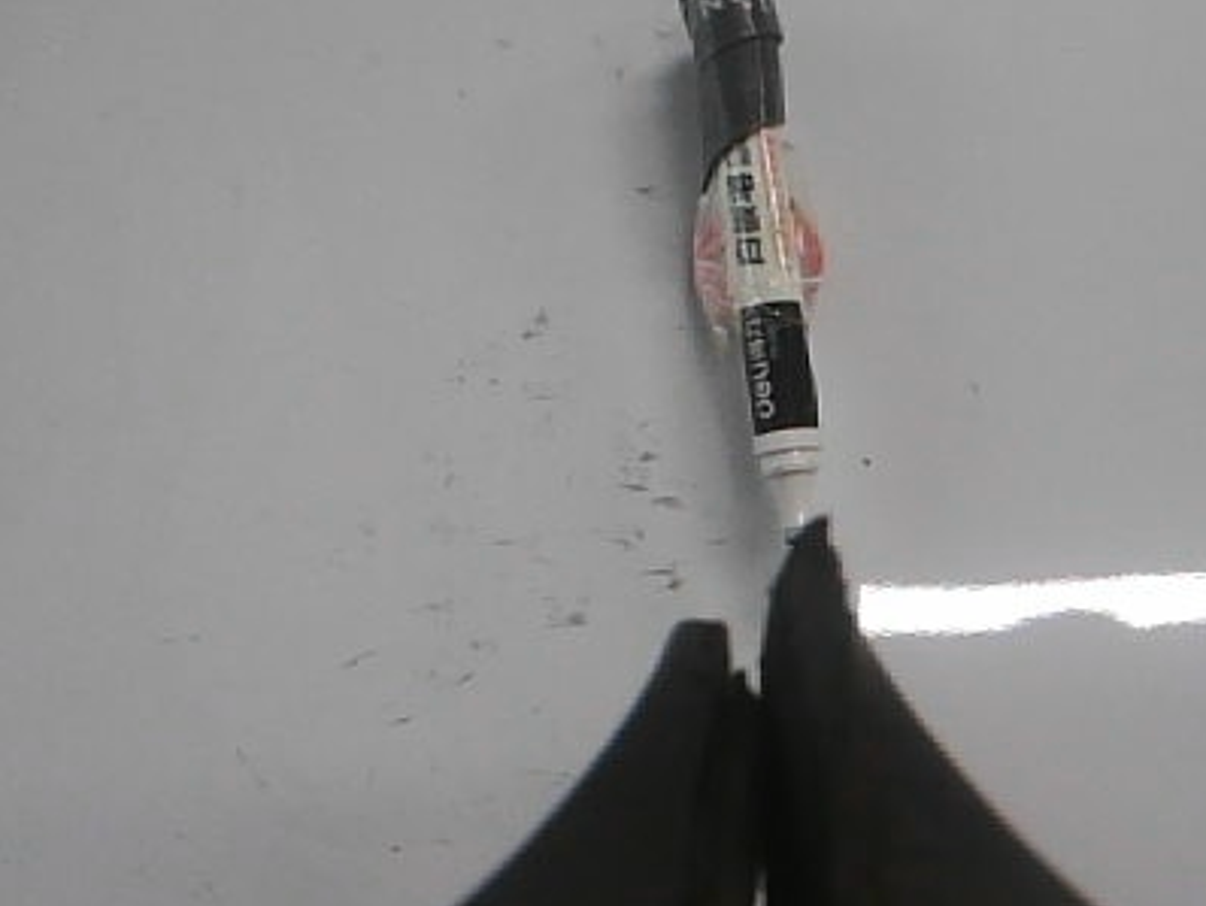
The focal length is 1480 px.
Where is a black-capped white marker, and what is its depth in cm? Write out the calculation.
Pixel: (756, 243)
Edge pixels: (696, 243), (820, 238)
Size in the image = √((820 - 696)² + (243 - 238)²) = 124 px
True size ≈ 2.9 cm
Depth = focal length · true size / size in the image = 1480 · 2.9 / 124 = 34.6 cm
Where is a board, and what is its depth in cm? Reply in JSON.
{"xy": [165, 180], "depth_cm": 34.8}
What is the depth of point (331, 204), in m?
0.35
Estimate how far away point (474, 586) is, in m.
0.33
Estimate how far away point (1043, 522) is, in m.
0.34
